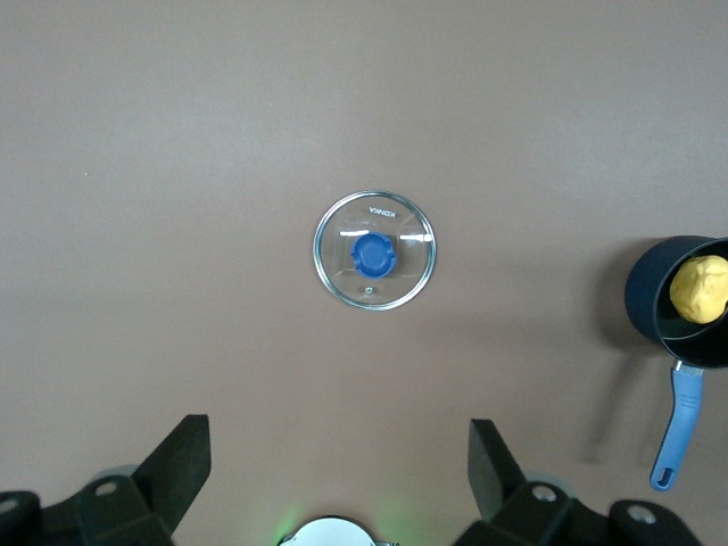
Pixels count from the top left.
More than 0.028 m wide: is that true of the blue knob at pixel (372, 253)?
yes
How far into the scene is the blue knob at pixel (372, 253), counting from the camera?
I'd say 577 mm.
